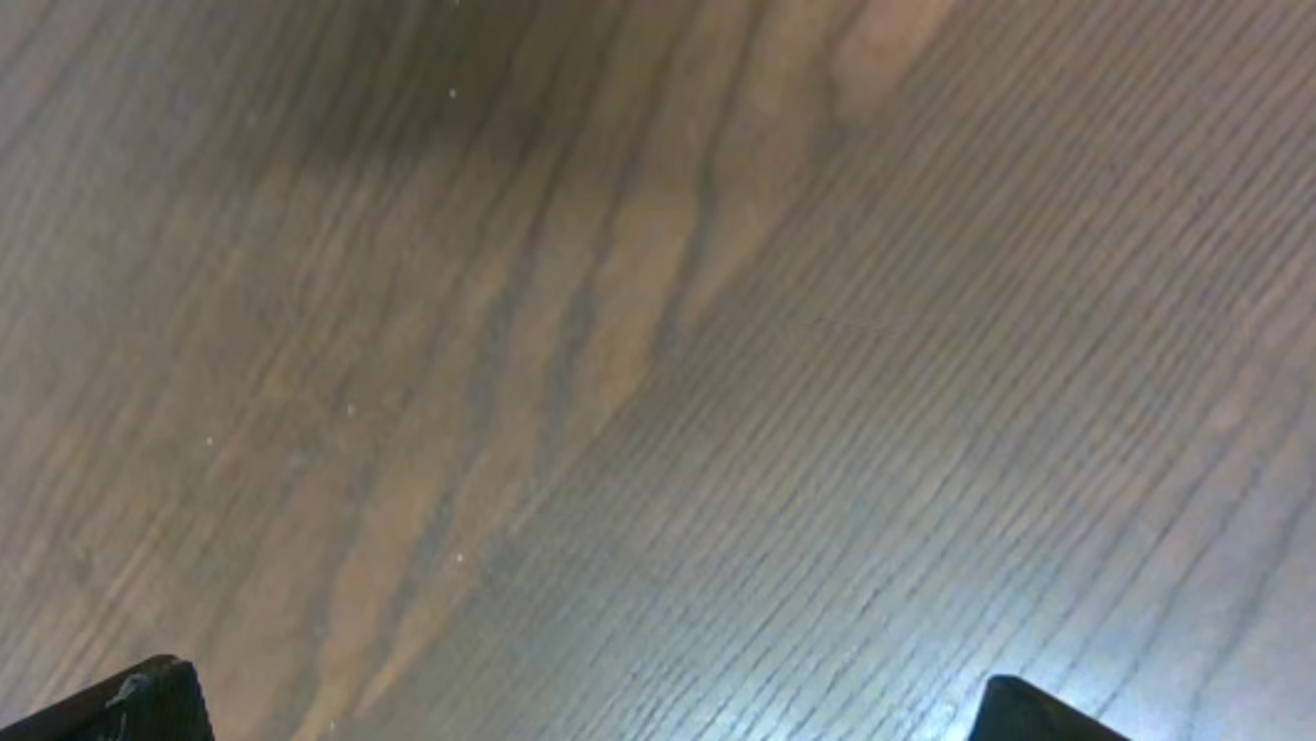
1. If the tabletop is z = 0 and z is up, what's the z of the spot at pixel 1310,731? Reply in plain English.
It's 0 mm up.
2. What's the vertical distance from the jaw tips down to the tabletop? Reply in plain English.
I'd estimate 135 mm.
